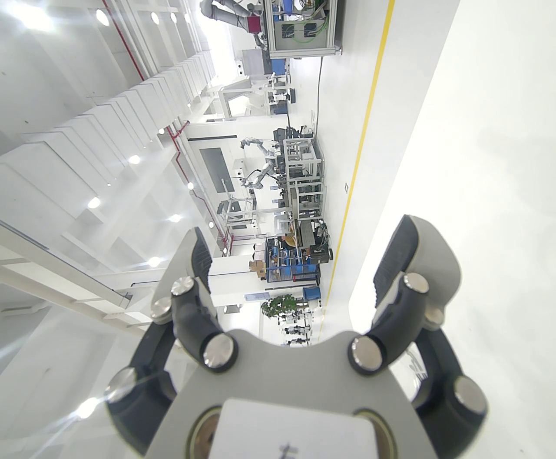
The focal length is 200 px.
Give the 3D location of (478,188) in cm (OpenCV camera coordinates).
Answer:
(21.2, -3.0, 22.3)

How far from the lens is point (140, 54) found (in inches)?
176.78

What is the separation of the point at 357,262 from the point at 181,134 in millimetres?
6583

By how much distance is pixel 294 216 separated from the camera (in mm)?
4587

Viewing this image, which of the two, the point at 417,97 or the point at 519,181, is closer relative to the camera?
the point at 519,181

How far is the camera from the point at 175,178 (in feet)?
20.310

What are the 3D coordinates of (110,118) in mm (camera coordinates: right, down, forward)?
(-3478, -1813, 3639)

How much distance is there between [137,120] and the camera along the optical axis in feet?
13.503

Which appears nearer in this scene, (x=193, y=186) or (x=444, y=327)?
(x=444, y=327)

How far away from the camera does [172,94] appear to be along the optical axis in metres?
4.950

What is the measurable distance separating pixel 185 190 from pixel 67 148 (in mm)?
3226

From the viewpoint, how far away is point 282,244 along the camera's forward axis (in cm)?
548.3

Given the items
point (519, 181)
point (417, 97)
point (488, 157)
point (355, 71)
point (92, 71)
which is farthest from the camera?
point (92, 71)

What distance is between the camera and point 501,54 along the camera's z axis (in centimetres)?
18.7

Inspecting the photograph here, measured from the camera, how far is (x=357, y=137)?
2280 millimetres

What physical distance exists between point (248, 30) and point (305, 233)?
3.605 meters

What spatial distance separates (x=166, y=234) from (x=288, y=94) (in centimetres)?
578.1

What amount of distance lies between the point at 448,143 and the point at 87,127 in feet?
17.787

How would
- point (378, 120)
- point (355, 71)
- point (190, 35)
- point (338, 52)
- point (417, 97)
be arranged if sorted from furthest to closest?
1. point (190, 35)
2. point (338, 52)
3. point (355, 71)
4. point (378, 120)
5. point (417, 97)

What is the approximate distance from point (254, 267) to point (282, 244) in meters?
1.083

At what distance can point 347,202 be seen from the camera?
283.3cm

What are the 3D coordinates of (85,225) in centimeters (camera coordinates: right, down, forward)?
(-425.3, 21.4, 392.4)

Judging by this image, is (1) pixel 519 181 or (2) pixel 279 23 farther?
(2) pixel 279 23
